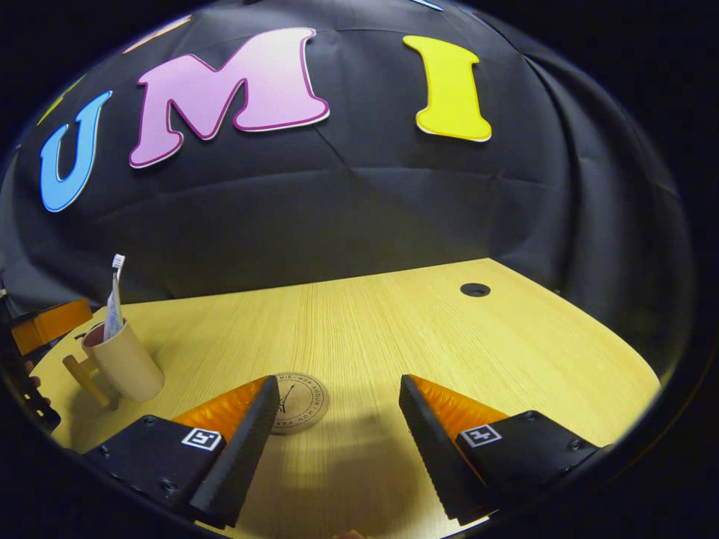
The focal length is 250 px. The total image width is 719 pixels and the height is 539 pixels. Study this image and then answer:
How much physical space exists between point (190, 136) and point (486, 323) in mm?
563

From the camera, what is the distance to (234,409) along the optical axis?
89 millimetres

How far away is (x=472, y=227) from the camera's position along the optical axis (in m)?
0.470

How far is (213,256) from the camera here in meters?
0.402

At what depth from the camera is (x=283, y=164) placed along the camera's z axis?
338 millimetres

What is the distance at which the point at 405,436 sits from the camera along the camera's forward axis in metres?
0.156

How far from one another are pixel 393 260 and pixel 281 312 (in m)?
0.247

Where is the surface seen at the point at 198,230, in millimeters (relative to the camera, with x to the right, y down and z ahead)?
(-292, -85, 362)

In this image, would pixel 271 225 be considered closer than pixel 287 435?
No

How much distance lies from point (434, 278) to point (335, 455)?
38.6cm

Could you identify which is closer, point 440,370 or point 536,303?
point 440,370

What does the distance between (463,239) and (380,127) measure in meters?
0.305

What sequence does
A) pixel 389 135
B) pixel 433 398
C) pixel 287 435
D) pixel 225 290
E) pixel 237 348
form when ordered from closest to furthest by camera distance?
pixel 433 398 < pixel 287 435 < pixel 237 348 < pixel 389 135 < pixel 225 290

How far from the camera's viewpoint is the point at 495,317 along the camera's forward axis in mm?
309

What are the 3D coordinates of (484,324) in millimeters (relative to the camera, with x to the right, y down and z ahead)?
(177, 85, 297)

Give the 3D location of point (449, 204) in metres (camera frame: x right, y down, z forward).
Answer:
(0.179, -0.143, 0.433)

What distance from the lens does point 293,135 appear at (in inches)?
12.39

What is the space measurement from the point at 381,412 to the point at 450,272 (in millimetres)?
359

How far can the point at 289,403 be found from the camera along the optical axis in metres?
0.198

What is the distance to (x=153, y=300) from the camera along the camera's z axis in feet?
1.409

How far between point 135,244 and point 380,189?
514mm

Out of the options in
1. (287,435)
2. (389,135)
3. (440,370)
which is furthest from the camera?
(389,135)

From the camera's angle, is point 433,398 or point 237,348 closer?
point 433,398
